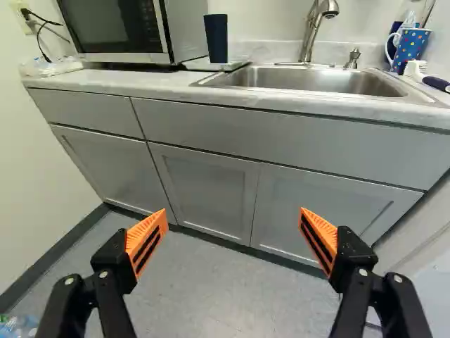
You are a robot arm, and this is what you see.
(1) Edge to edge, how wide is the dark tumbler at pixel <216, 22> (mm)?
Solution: about 77 millimeters
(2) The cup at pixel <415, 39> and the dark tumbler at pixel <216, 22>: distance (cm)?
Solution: about 70.8 centimeters
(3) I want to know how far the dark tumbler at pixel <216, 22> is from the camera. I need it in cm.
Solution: about 59.1 centimeters
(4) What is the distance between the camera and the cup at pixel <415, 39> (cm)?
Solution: about 55.3 centimeters
